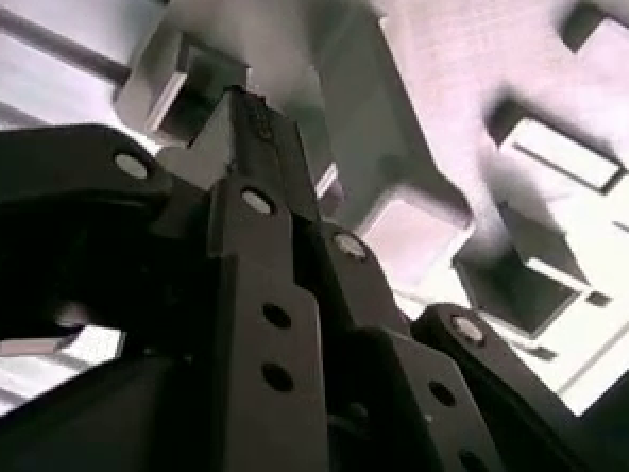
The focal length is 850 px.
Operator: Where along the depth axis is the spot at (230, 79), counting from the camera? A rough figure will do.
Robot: 328 millimetres
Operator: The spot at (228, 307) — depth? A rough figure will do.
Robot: 94 millimetres
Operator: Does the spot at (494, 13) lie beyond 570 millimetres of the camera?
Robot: no
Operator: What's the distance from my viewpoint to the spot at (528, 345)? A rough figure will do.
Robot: 440 millimetres
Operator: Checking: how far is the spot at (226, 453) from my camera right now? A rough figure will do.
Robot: 73 millimetres
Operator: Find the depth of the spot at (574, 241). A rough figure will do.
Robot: 401 millimetres
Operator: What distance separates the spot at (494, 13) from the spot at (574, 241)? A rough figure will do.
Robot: 120 millimetres
